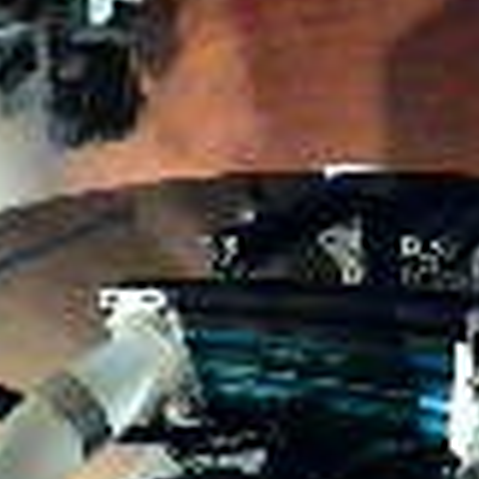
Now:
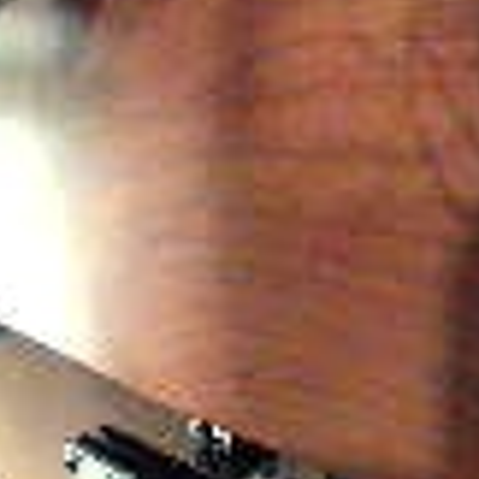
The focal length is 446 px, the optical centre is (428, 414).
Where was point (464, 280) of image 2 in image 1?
[371, 62]
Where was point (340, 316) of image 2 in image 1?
[320, 91]
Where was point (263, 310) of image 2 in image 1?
[281, 100]
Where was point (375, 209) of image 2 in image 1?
[331, 43]
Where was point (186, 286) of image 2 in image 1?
[233, 102]
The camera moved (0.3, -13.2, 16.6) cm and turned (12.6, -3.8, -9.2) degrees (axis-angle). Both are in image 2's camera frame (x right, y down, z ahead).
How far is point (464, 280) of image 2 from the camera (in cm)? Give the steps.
In image 1: (371, 62)
Lens distortion: too large to triangulate
Depth by eye ≈ 11.0 cm
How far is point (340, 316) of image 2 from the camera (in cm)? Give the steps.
In image 1: (320, 91)
Lens distortion: too large to triangulate
Depth by eye ≈ 12.9 cm
